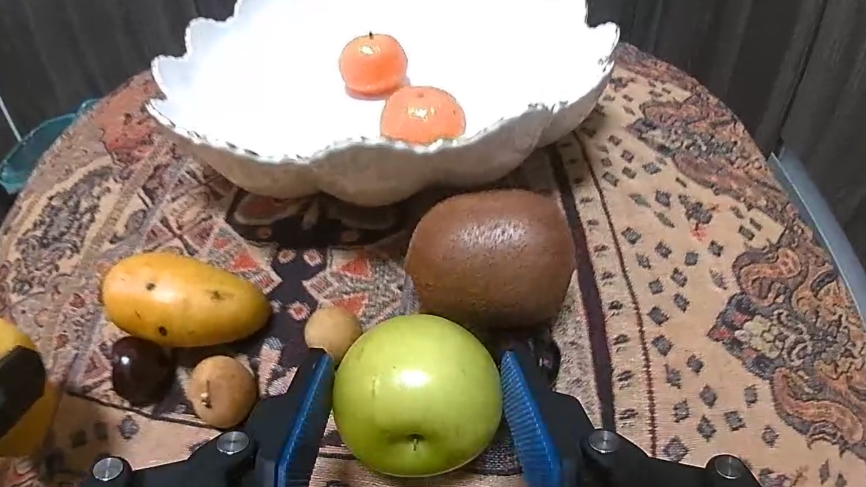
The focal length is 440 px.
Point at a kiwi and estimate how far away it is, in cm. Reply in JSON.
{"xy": [492, 257], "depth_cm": 14.2}
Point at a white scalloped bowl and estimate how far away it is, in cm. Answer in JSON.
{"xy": [282, 93], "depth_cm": 29.3}
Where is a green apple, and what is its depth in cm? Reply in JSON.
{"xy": [415, 395], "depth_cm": 9.8}
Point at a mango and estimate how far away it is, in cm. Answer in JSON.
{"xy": [183, 298], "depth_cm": 14.6}
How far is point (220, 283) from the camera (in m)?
0.158
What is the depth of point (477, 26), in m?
0.318
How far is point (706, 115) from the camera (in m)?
0.278
